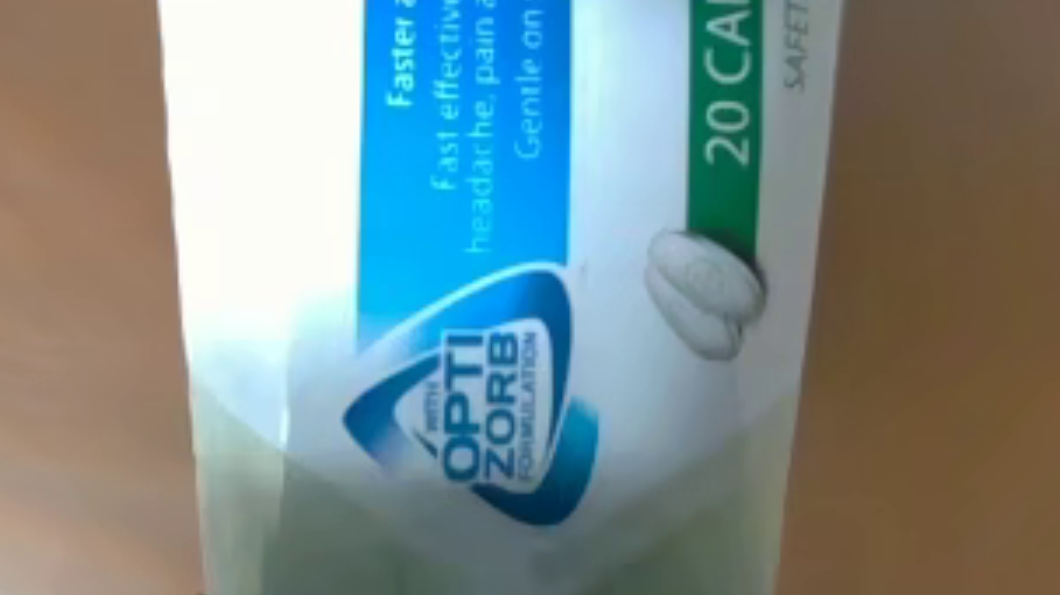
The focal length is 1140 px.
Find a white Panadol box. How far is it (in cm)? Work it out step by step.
Location: (505, 1)
Endpoints: (189, 351), (796, 394)
Size in pixels = √((796 - 189)² + (394 - 351)²) = 609 px
Actual size ≈ 4.3 cm
Depth = focal length × actual size / size in pixels = 1140 × 4.3 / 609 = 8.0 cm
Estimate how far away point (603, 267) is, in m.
0.079
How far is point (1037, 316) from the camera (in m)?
0.314
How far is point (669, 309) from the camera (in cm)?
8.0
